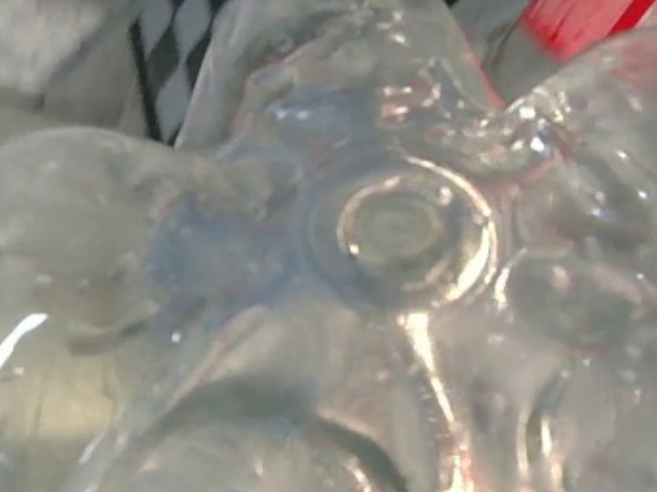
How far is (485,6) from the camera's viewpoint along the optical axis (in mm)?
376

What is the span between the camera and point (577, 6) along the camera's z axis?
0.861 feet

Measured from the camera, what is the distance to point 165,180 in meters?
0.121

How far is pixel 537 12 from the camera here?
274 mm

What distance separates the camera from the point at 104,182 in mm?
128

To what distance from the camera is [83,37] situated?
79.2 cm

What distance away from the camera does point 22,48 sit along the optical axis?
2.667 ft

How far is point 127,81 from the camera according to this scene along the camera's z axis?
2.281 feet
